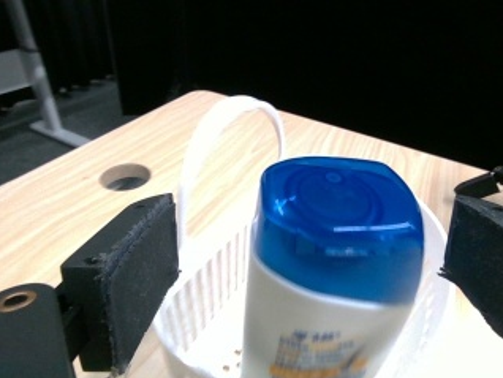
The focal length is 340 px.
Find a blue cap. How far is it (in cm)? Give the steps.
Position in the image: (339, 233)
Endpoints: (258, 216), (422, 238)
Size in pixels = √((422 − 258)² + (238 − 216)²) = 165 px
Physical size ≈ 4.3 cm
Distance from the camera = focal length × physical size ÷ size in pixels = 340 × 4.3 ÷ 165 = 8.9 cm
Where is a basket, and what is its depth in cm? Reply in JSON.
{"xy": [198, 320], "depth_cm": 18.7}
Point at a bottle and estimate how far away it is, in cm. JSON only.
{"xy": [334, 275], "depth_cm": 8.6}
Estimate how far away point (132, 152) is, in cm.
39.4
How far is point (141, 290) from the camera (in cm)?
7.7
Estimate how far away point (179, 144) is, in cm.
41.6
